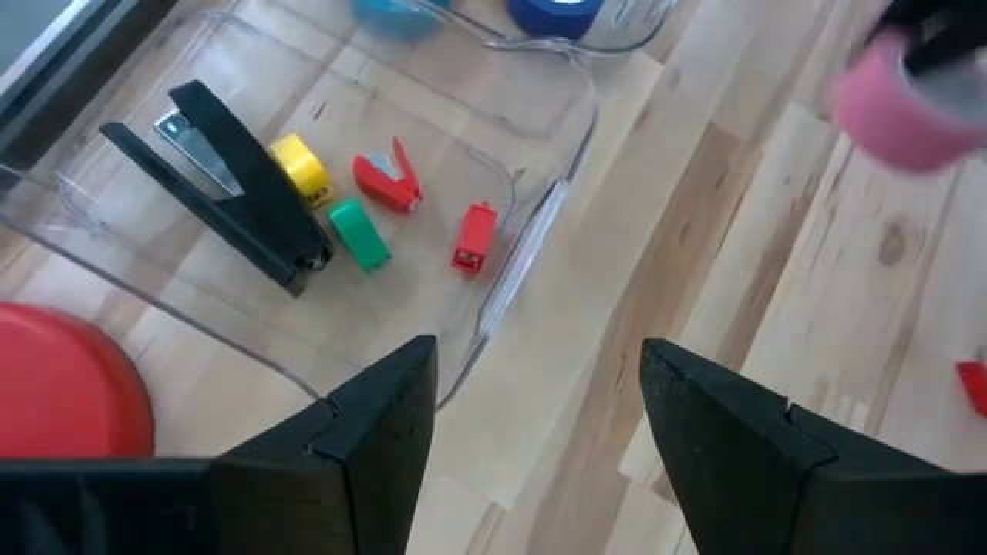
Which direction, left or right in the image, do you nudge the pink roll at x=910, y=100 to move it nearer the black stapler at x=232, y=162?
left
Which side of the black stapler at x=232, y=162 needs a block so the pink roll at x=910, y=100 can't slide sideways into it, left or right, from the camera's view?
right
